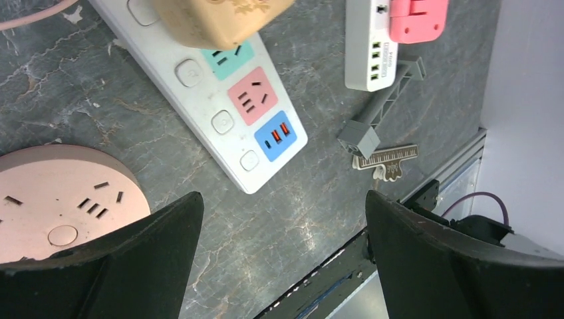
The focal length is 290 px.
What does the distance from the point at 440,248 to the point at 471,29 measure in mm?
508

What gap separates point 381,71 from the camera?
0.986 ft

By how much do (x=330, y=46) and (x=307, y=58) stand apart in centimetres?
3.2

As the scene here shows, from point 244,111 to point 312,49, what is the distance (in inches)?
4.17

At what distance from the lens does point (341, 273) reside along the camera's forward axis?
45.1 centimetres

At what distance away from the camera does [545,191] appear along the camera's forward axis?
1.977 ft

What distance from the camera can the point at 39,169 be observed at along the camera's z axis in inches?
6.12

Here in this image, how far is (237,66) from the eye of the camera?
203mm

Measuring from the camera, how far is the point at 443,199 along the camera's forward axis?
0.61m

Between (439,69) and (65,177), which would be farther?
(439,69)

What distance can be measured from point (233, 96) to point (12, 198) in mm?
139

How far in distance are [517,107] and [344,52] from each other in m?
0.48

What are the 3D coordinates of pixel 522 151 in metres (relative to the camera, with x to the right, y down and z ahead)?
(0.497, -0.020, 0.600)

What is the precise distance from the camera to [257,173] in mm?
246

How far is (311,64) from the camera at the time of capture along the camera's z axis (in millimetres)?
282

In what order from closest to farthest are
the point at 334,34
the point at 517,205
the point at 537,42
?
1. the point at 334,34
2. the point at 537,42
3. the point at 517,205

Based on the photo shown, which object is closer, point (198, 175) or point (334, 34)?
point (198, 175)

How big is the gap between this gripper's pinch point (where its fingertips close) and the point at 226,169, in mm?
94

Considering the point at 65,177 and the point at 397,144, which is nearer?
the point at 65,177

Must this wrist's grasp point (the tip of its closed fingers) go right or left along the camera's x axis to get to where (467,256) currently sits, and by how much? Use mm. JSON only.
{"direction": "right", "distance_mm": 44}

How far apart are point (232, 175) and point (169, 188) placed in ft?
0.17

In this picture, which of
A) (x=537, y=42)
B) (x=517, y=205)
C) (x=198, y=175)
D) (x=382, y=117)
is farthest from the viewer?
(x=517, y=205)

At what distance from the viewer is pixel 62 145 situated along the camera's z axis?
17.7cm

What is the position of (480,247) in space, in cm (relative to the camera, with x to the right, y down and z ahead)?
(5.2, 2.4, 7.7)

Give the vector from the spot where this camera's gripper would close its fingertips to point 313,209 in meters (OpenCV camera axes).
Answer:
(0.035, 0.041, 0.207)

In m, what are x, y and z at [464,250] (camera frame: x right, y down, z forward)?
(0.045, 0.023, 0.072)

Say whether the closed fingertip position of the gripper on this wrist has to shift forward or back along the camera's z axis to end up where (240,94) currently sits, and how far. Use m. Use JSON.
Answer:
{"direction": "forward", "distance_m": 0.063}
